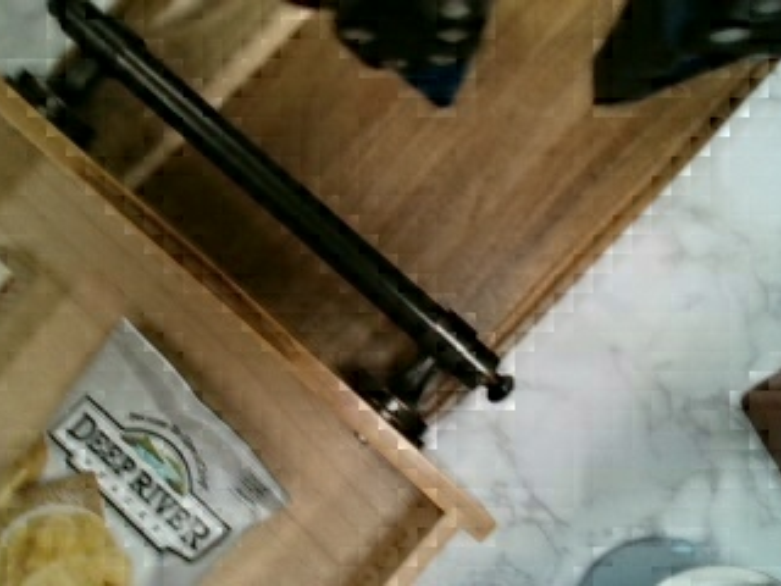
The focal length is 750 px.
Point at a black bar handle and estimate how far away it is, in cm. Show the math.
Pixel: (108, 42)
Opposite edges: (269, 208), (295, 178)
Size in pixels = √((295 − 269)² + (208 − 178)²) = 40 px
True size ≈ 1.9 cm
Depth = focal length × true size ÷ size in pixels = 750 × 1.9 ÷ 40 = 35.6 cm
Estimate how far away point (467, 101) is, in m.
0.441
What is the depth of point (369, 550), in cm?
40.0
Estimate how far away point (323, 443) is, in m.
0.405
